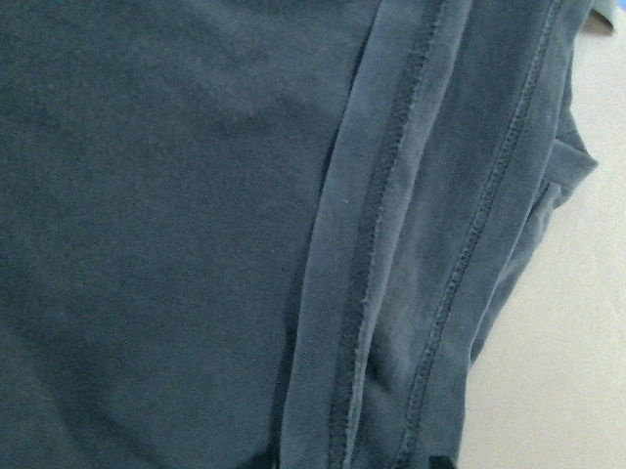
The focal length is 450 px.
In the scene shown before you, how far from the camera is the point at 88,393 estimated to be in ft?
0.432

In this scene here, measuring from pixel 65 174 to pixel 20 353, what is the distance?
5.2cm

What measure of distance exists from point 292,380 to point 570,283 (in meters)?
0.137

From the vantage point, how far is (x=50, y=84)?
124 mm

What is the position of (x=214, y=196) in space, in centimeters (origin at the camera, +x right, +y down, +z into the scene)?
(-3.2, -1.1, 14.3)

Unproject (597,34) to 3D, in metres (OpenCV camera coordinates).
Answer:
(0.131, -0.092, 0.208)

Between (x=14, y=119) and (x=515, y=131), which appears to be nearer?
(x=14, y=119)

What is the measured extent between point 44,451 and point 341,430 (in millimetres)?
91

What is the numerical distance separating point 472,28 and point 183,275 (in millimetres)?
143

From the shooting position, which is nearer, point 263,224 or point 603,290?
point 263,224

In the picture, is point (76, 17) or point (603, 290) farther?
point (603, 290)

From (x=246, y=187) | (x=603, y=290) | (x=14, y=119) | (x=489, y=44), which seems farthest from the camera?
(x=603, y=290)

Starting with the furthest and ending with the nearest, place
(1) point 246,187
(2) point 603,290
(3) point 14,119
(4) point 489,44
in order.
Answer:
(2) point 603,290 → (4) point 489,44 → (1) point 246,187 → (3) point 14,119

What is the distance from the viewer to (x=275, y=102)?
5.88 inches

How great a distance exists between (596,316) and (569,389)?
3.6 centimetres

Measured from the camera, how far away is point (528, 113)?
18.0 centimetres

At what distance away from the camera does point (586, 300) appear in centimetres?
20.9

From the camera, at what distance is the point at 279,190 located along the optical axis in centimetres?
15.1

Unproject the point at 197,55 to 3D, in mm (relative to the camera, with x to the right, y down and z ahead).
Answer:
(-36, -55, 140)

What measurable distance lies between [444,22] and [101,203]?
134 millimetres

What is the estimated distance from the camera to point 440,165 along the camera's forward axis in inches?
6.85

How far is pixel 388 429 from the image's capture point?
6.57 inches

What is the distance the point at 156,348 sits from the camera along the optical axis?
138 mm
